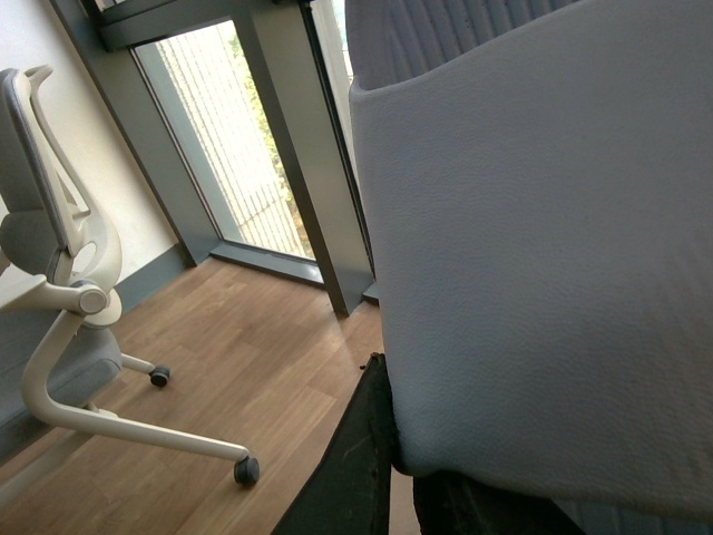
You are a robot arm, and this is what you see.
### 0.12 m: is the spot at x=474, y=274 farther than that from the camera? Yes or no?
no

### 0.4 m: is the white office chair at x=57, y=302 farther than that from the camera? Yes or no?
yes

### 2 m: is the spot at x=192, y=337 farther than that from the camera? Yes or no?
no

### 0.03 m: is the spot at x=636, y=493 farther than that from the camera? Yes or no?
yes

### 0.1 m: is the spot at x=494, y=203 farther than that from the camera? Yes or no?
no

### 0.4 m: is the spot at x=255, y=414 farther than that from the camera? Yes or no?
yes

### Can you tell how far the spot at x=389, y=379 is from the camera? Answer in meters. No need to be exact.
0.08

